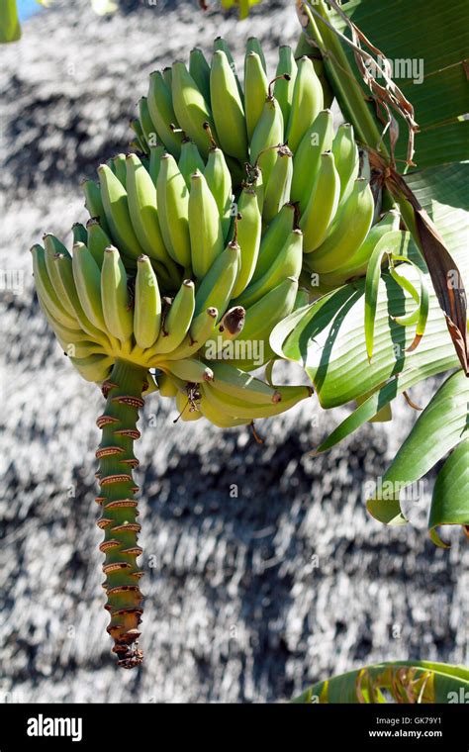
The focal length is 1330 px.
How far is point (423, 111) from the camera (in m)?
1.784
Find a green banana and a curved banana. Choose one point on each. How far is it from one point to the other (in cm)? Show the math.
Green banana: pixel (173, 211), depth: about 147.7 cm
Curved banana: pixel (145, 212), depth: about 148.7 cm
Offset in the image plane: about 3.1 cm
Depth offset = 148.7 - 147.7 = 1.0 cm
Straight-line distance = sqrt(offset in the image plane^2 + depth offset^2) = sqrt(3.1^2 + 1.0^2) = 3.3 cm
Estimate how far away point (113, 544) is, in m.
1.376
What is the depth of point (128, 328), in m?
1.441
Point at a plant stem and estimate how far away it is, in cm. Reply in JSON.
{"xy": [120, 509], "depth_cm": 138.9}
